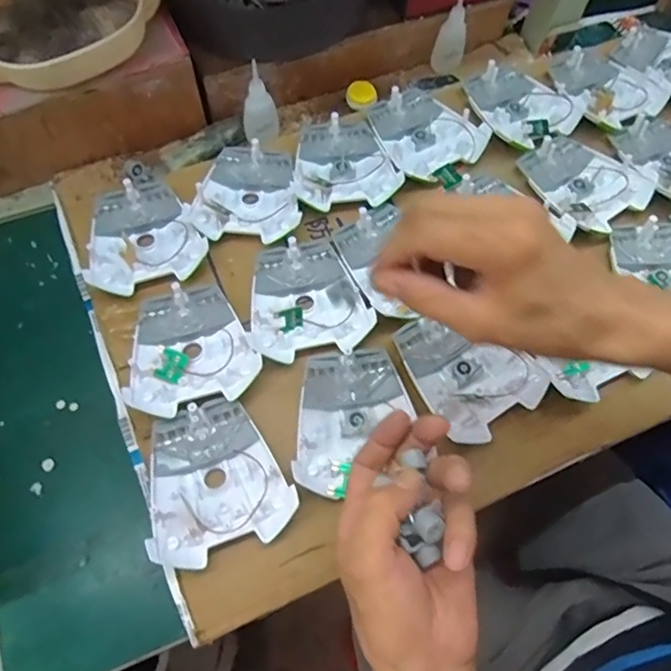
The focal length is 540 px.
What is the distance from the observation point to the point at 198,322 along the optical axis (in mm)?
447

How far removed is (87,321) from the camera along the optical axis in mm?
462

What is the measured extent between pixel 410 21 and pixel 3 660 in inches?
25.18

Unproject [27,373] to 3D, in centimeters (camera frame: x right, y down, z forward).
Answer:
(-25.4, 3.1, 44.4)

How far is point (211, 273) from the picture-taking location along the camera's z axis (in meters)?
0.48

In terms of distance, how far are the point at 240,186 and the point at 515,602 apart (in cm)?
48.5

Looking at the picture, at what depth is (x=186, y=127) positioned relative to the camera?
537 mm

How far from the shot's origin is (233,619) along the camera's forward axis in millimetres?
363

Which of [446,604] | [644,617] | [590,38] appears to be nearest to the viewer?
[446,604]

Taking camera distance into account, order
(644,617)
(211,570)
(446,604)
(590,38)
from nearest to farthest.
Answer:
(446,604), (211,570), (644,617), (590,38)

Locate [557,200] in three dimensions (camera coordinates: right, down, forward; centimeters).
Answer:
(20.6, -12.6, 50.1)

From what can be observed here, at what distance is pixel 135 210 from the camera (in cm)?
48.9

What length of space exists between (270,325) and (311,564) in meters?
0.18

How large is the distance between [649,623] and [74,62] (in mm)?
645

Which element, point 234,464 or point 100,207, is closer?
point 234,464

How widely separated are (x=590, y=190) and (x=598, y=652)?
400mm

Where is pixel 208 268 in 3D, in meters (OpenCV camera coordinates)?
(-0.113, -0.059, 0.480)

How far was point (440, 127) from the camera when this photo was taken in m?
0.55

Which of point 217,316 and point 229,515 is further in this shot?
point 217,316

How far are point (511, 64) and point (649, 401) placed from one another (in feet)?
1.33

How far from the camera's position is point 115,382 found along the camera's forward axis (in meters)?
0.44

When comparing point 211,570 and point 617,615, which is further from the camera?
point 617,615

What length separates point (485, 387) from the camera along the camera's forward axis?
432 mm
